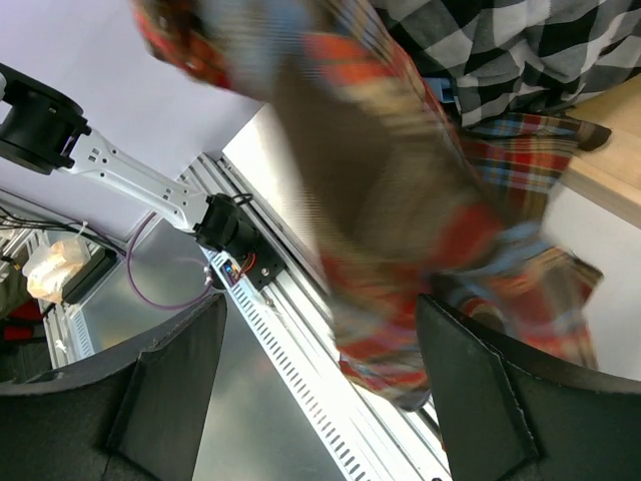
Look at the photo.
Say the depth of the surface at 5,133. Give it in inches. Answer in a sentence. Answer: The estimated depth of the surface at 5,133 from the camera is 16.8 in.
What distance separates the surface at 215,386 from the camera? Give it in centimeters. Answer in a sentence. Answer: The surface at 215,386 has a depth from the camera of 66.2 cm.
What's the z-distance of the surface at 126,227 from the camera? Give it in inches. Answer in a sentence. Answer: Looking through the camera, the surface at 126,227 is about 36.4 in away.
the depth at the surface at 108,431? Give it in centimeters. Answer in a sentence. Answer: Looking through the camera, the surface at 108,431 is about 6.7 cm away.
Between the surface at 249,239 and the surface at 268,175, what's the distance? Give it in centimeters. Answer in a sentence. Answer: The 3D distance between the surface at 249,239 and the surface at 268,175 comes to 15.8 cm.
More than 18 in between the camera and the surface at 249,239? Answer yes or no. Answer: Yes.
